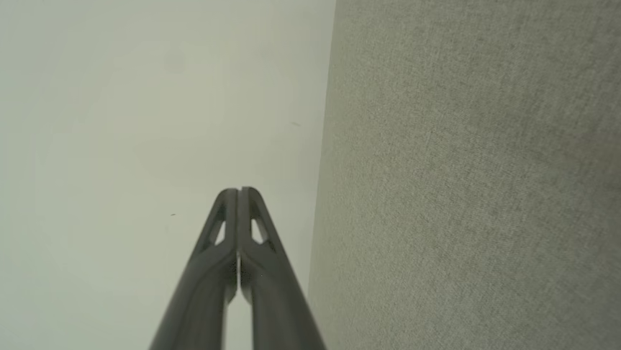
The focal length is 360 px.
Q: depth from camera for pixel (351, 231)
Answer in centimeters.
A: 37.1 centimetres
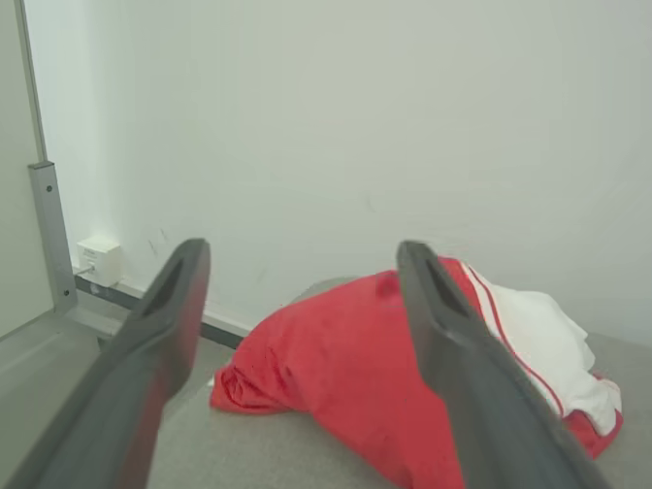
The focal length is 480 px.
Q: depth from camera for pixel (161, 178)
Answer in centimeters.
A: 90.5 centimetres
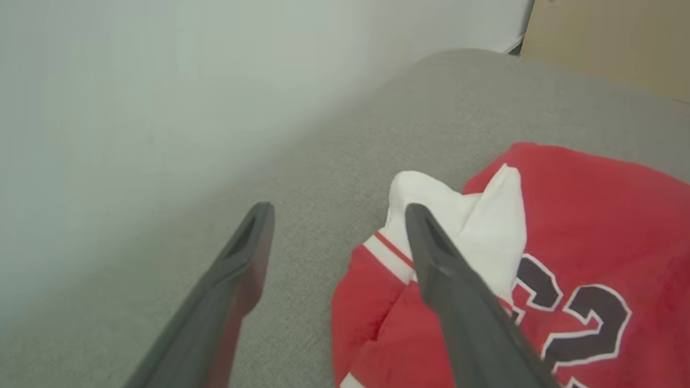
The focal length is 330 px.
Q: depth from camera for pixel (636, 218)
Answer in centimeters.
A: 22.9 centimetres
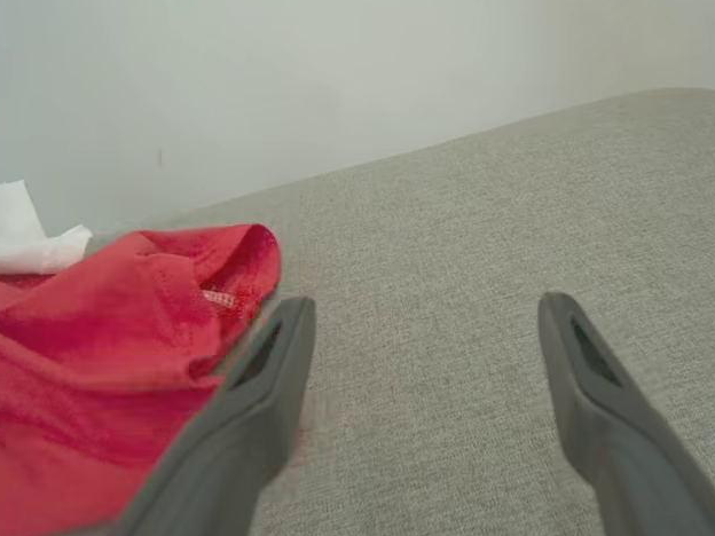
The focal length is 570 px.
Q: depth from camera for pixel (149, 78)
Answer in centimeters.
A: 59.1 centimetres
